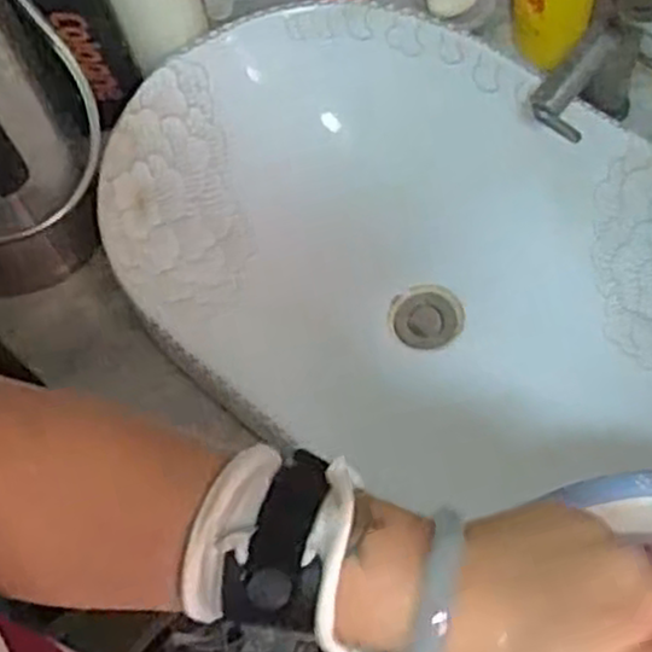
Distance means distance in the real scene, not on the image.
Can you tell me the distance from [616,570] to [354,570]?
99 millimetres

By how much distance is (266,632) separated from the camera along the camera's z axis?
0.327 m

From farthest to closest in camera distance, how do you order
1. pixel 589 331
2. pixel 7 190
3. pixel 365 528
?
pixel 589 331, pixel 7 190, pixel 365 528

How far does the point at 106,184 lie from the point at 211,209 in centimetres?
10.8

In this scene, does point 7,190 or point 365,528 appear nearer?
point 365,528

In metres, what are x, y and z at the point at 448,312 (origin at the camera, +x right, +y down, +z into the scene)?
(0.119, -0.012, 0.857)

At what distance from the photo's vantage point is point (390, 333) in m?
0.869

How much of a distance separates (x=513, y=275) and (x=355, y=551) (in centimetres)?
55.4

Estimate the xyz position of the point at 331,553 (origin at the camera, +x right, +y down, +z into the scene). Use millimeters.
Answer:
(2, 82, 314)

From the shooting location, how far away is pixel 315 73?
34.27 inches

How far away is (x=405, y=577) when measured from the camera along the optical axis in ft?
1.057

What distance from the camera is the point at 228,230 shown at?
85.7 centimetres

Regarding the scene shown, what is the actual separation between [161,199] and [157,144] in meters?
0.053

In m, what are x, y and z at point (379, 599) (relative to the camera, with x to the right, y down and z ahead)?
(0.020, 0.101, 0.319)

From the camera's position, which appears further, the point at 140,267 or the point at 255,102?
the point at 255,102

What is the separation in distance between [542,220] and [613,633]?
55.8 cm

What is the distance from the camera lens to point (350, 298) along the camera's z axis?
85.7cm

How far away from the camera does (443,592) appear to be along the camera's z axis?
32.3 cm

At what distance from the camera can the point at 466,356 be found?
0.849 metres

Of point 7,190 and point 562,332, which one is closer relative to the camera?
point 7,190

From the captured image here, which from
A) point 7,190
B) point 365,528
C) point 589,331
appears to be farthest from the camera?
point 589,331

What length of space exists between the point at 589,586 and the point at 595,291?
1.718ft

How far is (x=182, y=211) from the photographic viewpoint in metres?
0.845
